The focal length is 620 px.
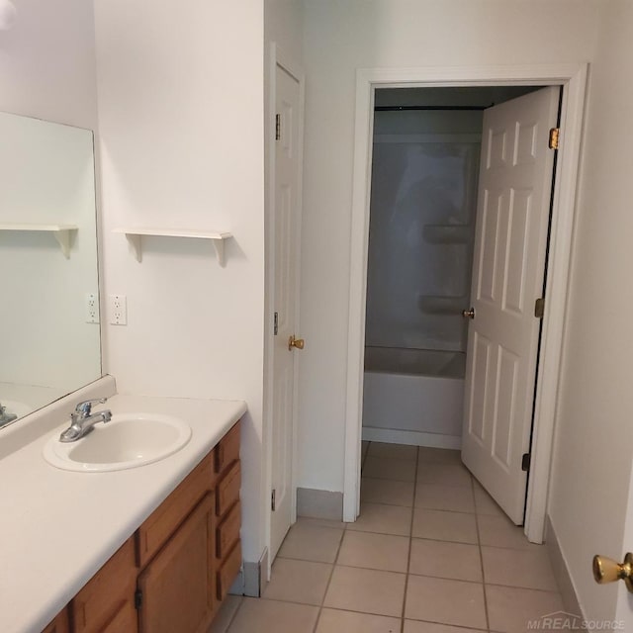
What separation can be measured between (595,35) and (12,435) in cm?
256

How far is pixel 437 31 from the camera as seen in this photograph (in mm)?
2584

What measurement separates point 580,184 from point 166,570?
2135 millimetres

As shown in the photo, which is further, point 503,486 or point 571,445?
point 503,486

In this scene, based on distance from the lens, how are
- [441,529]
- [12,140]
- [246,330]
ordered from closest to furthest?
1. [12,140]
2. [246,330]
3. [441,529]

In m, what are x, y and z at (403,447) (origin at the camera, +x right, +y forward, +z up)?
(0.55, 3.89, -0.83)

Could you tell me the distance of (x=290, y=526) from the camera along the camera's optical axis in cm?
293

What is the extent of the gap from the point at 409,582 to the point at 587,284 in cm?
138

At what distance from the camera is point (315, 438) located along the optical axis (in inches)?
117

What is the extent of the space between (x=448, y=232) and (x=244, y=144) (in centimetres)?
267

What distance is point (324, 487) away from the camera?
119 inches

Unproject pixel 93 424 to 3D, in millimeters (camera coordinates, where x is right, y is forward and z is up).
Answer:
(-696, 1922, -338)

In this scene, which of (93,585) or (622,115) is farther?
(622,115)

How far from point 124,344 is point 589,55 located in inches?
85.4

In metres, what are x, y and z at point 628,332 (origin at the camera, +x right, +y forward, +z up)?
(0.94, 1.86, -0.05)

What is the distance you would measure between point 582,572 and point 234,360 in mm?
1478

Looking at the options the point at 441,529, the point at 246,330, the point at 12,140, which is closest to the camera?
the point at 12,140

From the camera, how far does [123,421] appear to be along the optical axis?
6.77ft

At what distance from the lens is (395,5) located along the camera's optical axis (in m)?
2.60

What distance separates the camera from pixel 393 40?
8.62ft

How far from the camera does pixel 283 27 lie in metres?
2.33

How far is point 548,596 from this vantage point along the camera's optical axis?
7.96ft

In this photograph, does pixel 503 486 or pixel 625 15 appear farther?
pixel 503 486
